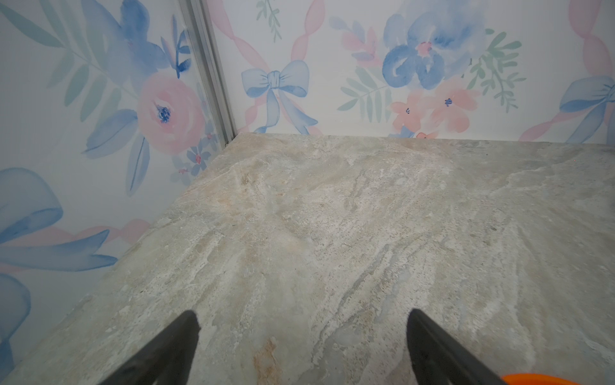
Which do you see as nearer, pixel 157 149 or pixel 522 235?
pixel 522 235

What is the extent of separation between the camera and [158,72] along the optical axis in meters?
0.34

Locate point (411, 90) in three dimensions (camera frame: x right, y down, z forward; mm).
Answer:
(200, -186, 397)

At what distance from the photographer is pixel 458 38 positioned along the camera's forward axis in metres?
0.34

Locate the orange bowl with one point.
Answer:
(528, 379)

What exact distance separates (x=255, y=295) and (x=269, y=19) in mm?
419

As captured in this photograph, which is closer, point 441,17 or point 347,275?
point 347,275

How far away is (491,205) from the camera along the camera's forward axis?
27.3cm

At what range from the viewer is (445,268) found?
0.21 m

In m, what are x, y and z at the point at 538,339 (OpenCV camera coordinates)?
(0.180, 0.100, 0.164)

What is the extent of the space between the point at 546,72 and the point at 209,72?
584mm

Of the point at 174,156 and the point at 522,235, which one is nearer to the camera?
the point at 522,235

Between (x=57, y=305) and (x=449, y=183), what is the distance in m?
0.50

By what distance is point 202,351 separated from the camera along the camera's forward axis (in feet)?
0.56

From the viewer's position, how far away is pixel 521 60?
344mm

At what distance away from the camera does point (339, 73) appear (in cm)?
40.6

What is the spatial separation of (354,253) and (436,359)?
0.518 feet

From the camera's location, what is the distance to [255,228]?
0.27m
